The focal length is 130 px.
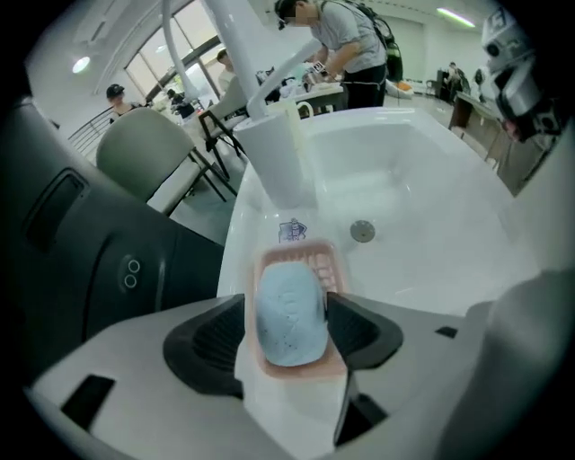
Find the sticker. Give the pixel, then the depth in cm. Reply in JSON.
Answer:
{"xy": [292, 231], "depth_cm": 16.6}

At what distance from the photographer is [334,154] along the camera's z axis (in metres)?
0.309

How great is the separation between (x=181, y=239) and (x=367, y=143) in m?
0.508

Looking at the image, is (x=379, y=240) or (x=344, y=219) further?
(x=344, y=219)

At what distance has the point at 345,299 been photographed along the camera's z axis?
0.243 ft

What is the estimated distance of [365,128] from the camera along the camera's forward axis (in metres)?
0.252

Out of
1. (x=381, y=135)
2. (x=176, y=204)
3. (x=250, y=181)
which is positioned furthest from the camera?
(x=176, y=204)

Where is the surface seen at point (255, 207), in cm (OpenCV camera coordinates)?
(-4.2, -3.2, 18.4)

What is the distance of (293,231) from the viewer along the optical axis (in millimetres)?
166

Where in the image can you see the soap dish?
(331, 263)

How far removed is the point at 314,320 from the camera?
0.262 ft

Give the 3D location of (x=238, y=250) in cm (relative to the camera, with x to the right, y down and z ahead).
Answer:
(-5.5, 2.4, 15.0)

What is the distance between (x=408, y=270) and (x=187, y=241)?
505mm

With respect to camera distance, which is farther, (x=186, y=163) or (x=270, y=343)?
(x=186, y=163)

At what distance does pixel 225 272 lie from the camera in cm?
13.5

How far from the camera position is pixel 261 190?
7.80 inches

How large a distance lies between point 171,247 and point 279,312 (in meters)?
0.278

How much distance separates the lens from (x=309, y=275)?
0.094 metres

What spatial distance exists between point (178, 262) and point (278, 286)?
0.265 metres
